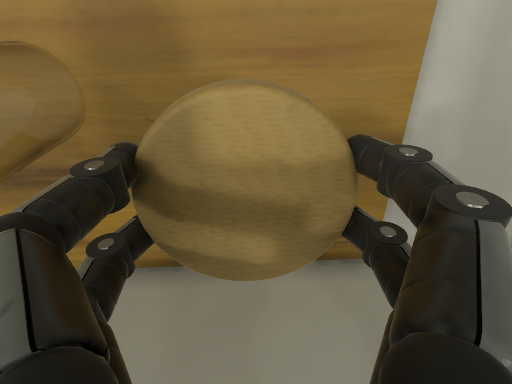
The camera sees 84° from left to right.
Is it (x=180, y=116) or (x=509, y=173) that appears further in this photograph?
(x=509, y=173)

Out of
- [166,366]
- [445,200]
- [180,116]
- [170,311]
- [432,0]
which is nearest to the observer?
[445,200]

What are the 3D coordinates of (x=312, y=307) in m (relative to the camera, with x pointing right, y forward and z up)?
(0.071, 0.358, -0.145)

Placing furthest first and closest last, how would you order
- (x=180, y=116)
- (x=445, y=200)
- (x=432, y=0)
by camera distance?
(x=432, y=0), (x=180, y=116), (x=445, y=200)

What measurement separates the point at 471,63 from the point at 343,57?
0.487ft

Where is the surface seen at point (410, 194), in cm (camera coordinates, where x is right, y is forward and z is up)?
(4.8, 8.8, -0.1)

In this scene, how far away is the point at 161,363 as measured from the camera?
0.995 ft

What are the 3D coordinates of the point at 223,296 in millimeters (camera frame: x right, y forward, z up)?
(-43, 376, -138)

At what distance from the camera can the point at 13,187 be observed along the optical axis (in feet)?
1.144

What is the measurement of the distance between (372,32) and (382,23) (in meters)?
0.011

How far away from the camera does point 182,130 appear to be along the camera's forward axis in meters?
0.108

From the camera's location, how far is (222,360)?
30.4 cm

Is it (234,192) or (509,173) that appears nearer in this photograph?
(234,192)

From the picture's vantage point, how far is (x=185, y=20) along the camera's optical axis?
26.6 cm

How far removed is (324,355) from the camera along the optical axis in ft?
1.003

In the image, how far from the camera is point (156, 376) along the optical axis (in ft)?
0.959

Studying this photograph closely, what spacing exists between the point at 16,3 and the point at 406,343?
372 mm

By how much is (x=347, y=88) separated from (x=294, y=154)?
0.224 metres

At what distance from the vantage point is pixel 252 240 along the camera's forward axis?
136mm

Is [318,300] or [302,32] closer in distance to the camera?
[302,32]

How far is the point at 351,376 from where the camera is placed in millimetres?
287

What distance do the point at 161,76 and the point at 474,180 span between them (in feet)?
1.363

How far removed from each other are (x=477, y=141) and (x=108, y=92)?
0.436 m
